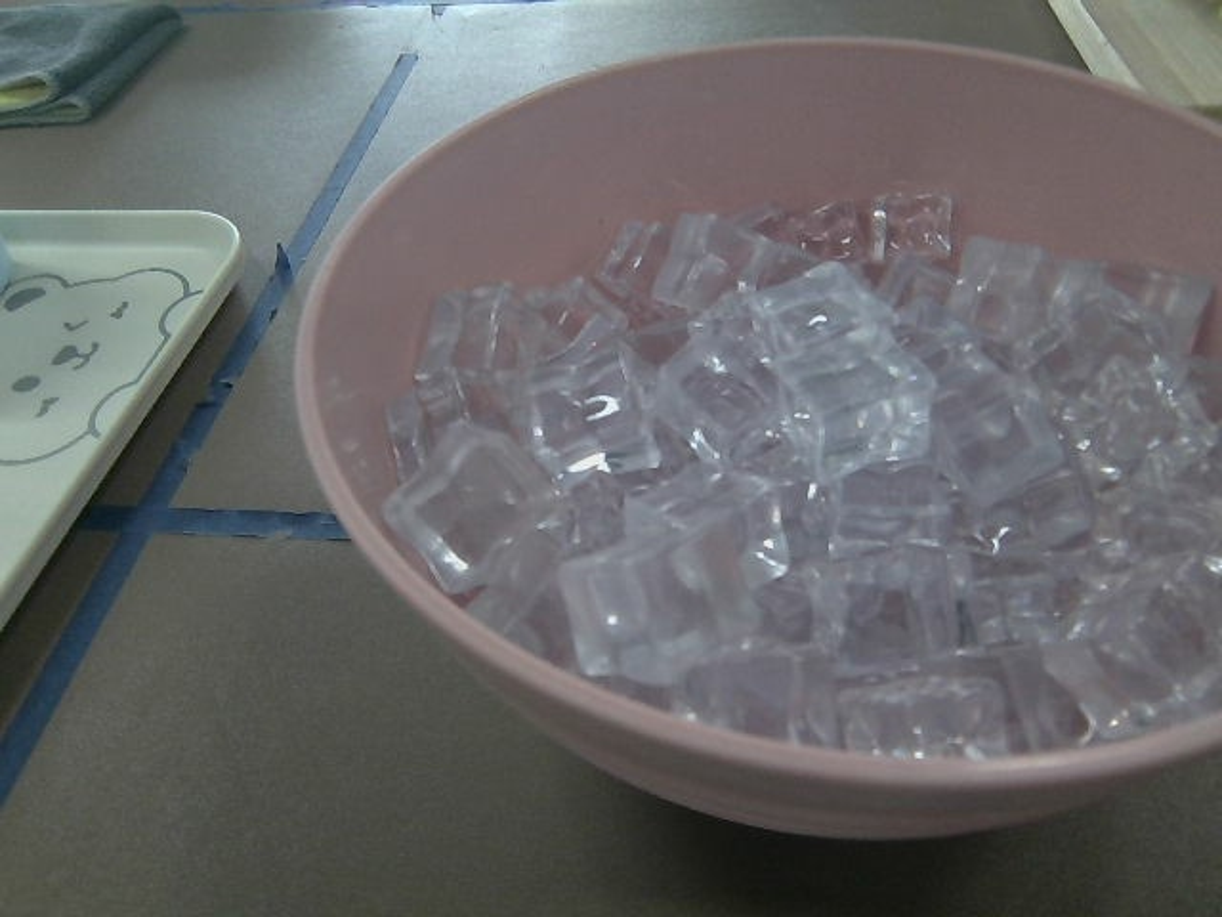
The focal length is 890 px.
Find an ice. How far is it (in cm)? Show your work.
Position in the image: (482, 491)
Edges: (419, 553), (521, 451)
Span in the image = √((521 - 419)² + (553 - 451)²) = 144 px
Physical span ≈ 2.8 cm
Distance from the camera = focal length × physical span / span in the image = 890 × 2.8 / 144 = 17.3 cm
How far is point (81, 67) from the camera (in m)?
0.46
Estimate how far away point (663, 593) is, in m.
0.15
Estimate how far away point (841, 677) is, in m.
0.14
